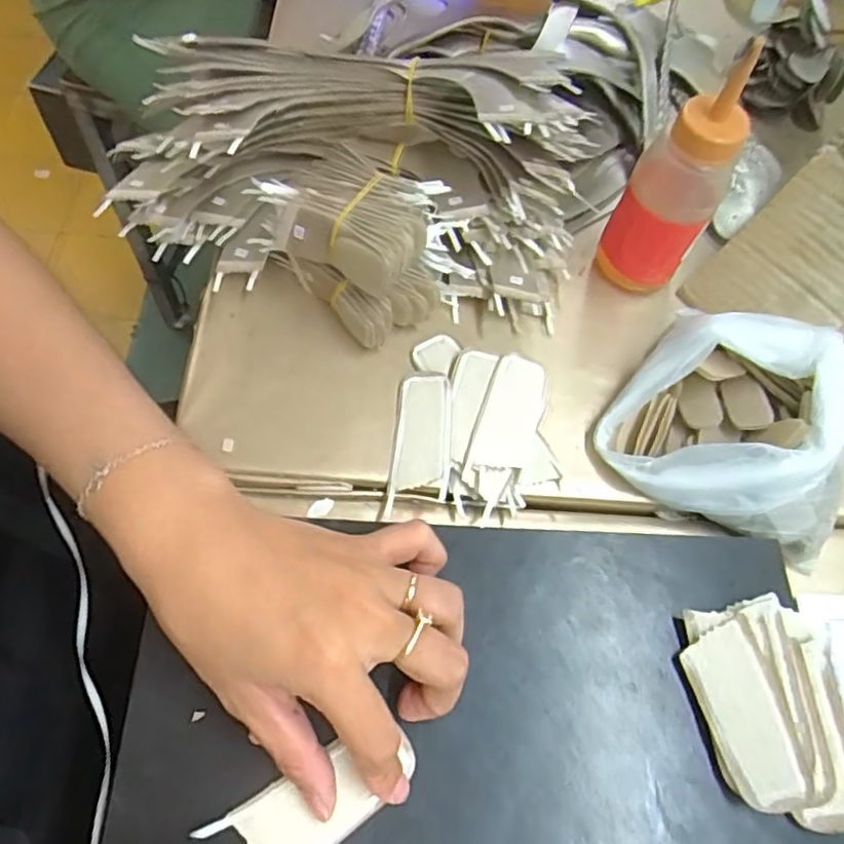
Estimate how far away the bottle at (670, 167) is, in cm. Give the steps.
Endpoints: (761, 37), (615, 287)
Real size ≈ 15.9 cm
Size in pixels = √((761 - 615)² + (287 - 37)²) = 290 px
Focal length ≈ 650 px
Distance = focal length · real size / size in pixels = 650 · 15.9 / 290 = 35.6 cm
